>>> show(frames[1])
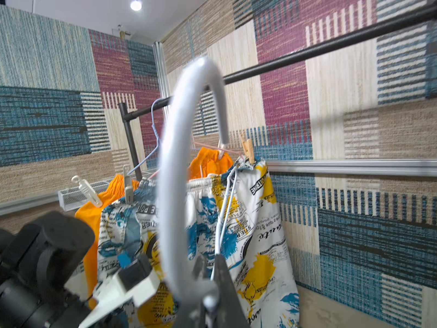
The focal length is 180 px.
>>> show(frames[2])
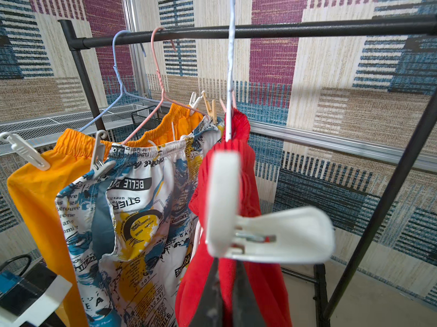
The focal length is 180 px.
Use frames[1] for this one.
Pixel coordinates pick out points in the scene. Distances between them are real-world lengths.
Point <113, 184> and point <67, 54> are 55.8 centimeters apart.
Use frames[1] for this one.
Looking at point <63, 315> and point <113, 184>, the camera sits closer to point <63, 315>.
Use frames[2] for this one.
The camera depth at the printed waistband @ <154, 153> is 34.6 centimeters.
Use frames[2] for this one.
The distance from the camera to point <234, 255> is 7.7 centimeters.
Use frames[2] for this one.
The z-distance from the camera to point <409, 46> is 35.0 centimeters.
